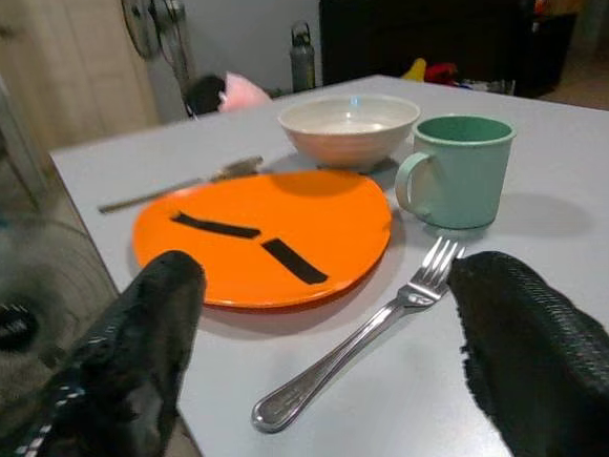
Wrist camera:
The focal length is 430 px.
Can you estimate how far the fork near <366, 335> is from pixel <322, 456>?
A) 205 millimeters
B) 75 millimeters
C) 339 millimeters
D) 124 millimeters
=> B)
Let me know the depth of pixel <296, 408>.
A) 108 millimeters
B) 216 millimeters
C) 306 millimeters
D) 152 millimeters
=> B)
What's the length of the vector from pixel <365, 337> to pixel <429, 418>?
A) 16 millimeters
B) 9 millimeters
C) 57 millimeters
D) 30 millimeters
=> C)
